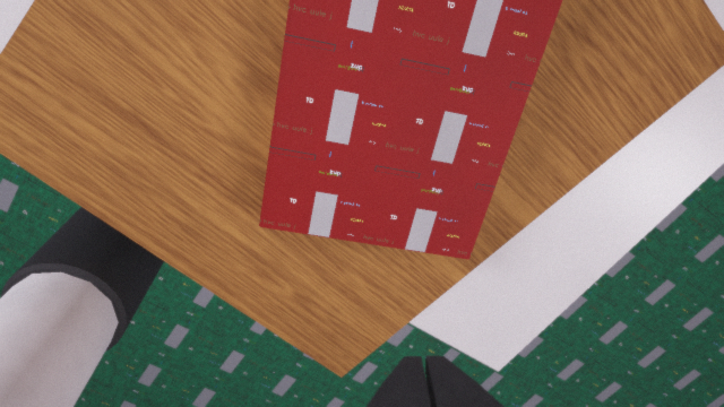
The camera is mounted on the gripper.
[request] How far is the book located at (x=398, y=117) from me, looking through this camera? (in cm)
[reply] 31.3 centimeters
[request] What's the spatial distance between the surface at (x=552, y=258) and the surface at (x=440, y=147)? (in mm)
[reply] 148 millimeters
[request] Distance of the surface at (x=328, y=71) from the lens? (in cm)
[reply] 29.9 centimeters
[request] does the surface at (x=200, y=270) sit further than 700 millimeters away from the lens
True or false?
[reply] false
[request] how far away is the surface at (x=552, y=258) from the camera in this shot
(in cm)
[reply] 39.6 centimeters
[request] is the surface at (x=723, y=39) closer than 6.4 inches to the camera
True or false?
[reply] false
